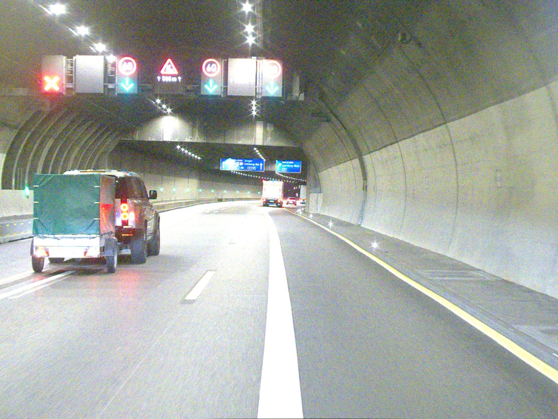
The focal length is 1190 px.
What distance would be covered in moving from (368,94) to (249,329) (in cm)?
2837

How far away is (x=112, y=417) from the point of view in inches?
309

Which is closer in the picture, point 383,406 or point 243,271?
point 383,406

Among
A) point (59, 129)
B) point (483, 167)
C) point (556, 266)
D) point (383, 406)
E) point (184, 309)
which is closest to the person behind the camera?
point (383, 406)

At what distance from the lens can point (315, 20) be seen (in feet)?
117

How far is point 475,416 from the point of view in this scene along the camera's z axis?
8.03 metres

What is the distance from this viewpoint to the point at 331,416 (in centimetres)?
795

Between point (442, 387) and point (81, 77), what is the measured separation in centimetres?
4098

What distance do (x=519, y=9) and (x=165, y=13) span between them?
30.5m

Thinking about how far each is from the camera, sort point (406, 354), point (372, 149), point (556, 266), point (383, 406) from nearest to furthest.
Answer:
point (383, 406) → point (406, 354) → point (556, 266) → point (372, 149)

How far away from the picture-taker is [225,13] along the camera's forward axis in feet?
144

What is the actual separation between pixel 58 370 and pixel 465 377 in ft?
10.8

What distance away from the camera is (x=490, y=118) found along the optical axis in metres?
22.9

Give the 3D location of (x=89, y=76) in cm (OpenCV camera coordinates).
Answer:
(-746, -518, 4708)

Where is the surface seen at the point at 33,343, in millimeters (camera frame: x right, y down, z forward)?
(-2359, 1279, 11528)

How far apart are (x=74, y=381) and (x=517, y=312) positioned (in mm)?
6428

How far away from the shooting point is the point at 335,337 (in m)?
12.2

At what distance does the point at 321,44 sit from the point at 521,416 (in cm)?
3236

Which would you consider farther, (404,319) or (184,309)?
(184,309)

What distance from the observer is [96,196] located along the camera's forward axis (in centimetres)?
1978

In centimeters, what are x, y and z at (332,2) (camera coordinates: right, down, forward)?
(136, -526, 3053)

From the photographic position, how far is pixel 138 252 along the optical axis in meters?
23.3

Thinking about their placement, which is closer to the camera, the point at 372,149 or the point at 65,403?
the point at 65,403
